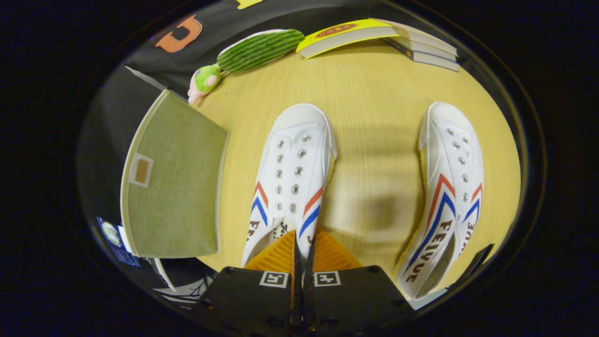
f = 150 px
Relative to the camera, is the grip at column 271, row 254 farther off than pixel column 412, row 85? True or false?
false
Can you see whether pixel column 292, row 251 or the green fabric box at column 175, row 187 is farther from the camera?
the green fabric box at column 175, row 187
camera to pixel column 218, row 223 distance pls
approx. 21.7 cm
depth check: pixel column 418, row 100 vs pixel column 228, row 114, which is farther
pixel column 228, row 114
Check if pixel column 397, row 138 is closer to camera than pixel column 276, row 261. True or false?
false
